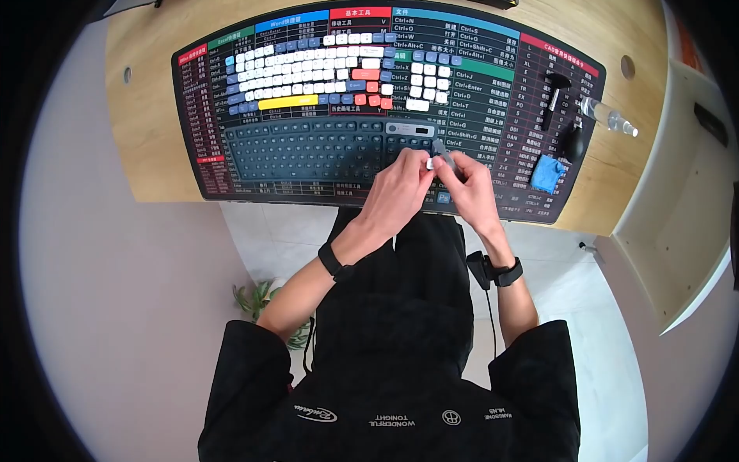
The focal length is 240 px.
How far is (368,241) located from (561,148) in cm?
41.0

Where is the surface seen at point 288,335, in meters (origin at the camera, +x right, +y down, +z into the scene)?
(-0.133, 0.167, 0.345)

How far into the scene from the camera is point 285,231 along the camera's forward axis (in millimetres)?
1664

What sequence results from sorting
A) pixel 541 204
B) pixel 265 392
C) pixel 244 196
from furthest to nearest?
pixel 244 196 → pixel 541 204 → pixel 265 392

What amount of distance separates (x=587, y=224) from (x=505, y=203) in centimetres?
29.8

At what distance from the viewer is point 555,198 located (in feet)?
1.330

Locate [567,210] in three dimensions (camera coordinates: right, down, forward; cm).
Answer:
(46.1, -5.1, 41.8)

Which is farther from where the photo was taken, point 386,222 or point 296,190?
point 296,190

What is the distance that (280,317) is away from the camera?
32.9cm

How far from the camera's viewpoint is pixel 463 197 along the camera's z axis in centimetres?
30.8

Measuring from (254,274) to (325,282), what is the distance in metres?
2.076

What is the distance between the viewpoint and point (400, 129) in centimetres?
35.1

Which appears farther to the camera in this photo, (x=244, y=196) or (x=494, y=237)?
(x=244, y=196)

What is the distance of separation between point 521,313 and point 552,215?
0.897ft

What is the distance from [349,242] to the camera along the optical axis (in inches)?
13.08

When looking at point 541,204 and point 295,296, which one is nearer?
point 295,296

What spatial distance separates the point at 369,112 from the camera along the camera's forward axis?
36.2cm

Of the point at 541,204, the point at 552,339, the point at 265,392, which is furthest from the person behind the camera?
the point at 541,204

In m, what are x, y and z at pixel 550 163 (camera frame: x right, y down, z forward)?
(0.349, -0.137, 0.354)

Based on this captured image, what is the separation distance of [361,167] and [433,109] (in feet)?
0.535

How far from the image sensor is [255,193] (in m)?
0.498

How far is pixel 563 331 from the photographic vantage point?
0.823 feet

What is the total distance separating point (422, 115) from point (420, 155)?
10.8cm
